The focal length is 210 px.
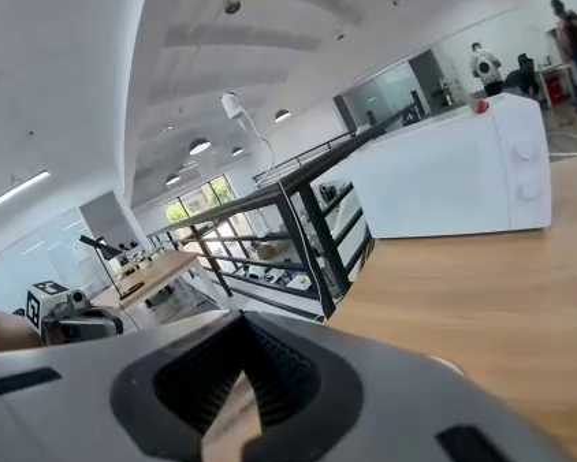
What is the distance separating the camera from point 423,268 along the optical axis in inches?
17.19

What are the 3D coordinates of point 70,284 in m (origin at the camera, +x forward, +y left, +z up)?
(2.809, 4.456, -1.278)

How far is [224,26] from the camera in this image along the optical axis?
7.905ft

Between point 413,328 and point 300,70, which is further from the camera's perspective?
point 300,70

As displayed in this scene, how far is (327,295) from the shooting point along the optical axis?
96.8cm

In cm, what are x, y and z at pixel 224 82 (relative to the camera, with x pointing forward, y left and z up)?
(403.0, 139.7, 355.2)

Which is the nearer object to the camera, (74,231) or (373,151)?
(373,151)

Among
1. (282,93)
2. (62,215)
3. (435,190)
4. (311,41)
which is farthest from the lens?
(282,93)

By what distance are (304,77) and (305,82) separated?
182 mm

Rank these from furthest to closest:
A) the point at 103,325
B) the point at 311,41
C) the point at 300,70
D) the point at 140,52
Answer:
the point at 300,70
the point at 311,41
the point at 140,52
the point at 103,325

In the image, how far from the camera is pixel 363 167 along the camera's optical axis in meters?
0.522

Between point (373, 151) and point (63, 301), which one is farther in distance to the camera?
point (373, 151)

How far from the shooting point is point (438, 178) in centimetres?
41.6

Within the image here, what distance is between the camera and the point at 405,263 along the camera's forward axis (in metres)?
0.482

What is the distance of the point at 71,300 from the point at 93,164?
201.93 inches

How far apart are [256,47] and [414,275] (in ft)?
16.651

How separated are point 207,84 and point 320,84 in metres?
3.767

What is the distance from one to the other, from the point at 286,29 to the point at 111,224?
5.975 meters

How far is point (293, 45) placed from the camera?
410.5 centimetres

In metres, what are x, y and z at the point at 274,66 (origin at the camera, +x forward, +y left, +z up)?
(4.636, 0.218, 4.466)

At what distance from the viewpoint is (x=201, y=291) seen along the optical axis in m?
2.479

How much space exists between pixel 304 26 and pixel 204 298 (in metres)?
5.843

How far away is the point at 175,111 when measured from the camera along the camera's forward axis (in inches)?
147.55
